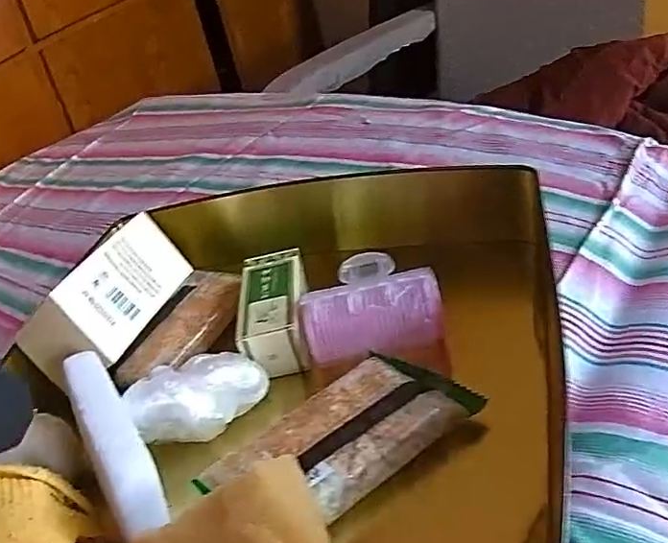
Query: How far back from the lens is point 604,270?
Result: 0.313 m
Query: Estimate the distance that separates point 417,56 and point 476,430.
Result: 0.979 m
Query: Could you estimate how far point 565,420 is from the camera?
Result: 0.167 m
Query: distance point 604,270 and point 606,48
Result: 0.370 m
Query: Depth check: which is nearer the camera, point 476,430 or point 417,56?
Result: point 476,430
